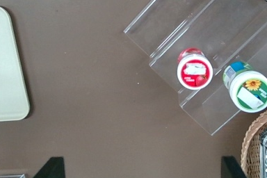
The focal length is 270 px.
In the gripper's forward direction, the gap from the tips to the green gum at (248, 87) measures 20.1 centimeters.
Relative to the gripper, the green gum at (248, 87) is on the right.
Distance from the fingertips to the red-lidded canister at (195, 69): 27.3 centimeters.
